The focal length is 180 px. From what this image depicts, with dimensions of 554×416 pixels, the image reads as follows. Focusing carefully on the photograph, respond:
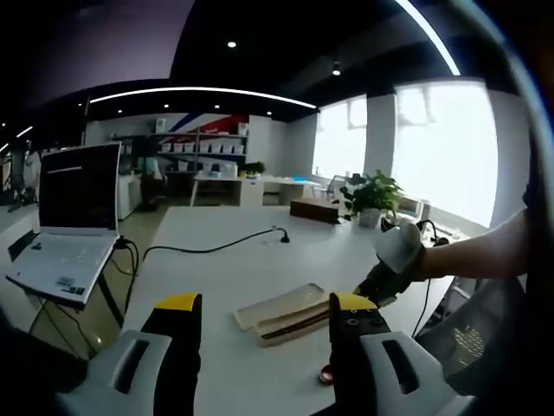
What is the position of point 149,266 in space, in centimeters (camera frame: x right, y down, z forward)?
(-37.4, 17.1, 45.1)

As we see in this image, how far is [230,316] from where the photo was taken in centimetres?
33.8

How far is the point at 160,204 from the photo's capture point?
409.4 cm

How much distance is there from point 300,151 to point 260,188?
2659mm

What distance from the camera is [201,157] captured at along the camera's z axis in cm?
523.2

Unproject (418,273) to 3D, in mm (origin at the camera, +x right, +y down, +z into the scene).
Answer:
(239, 102, 213)

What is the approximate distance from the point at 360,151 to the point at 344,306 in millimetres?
3774

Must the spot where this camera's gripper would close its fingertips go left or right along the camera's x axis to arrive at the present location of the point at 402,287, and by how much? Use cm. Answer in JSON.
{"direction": "right", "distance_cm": 21.8}

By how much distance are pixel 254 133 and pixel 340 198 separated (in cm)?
528.9

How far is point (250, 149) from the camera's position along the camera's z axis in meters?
5.742

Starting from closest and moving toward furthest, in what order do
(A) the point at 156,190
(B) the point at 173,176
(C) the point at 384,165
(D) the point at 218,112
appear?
1. (C) the point at 384,165
2. (A) the point at 156,190
3. (B) the point at 173,176
4. (D) the point at 218,112

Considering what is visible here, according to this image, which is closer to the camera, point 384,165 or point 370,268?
point 370,268

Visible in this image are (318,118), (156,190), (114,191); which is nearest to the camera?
(114,191)

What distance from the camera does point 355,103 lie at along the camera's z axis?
3.135m

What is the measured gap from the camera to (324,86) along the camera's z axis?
10.444ft

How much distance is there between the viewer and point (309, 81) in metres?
3.126

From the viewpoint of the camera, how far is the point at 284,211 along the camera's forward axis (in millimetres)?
1250

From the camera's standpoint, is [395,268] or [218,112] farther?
[218,112]

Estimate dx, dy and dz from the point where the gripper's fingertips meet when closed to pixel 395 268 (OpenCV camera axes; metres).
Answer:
(0.186, 0.035, 0.092)

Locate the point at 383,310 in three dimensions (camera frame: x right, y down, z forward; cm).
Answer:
(28.8, 25.8, 35.5)

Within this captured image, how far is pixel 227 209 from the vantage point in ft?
3.787

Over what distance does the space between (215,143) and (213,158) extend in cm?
48.7

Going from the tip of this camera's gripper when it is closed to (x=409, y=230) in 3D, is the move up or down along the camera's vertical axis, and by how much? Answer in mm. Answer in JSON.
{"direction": "up", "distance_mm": 23}

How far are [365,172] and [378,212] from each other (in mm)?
2365

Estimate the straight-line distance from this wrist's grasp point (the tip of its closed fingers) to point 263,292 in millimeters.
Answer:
347

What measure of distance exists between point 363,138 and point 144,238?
423.6 centimetres

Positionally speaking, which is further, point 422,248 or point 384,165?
point 384,165
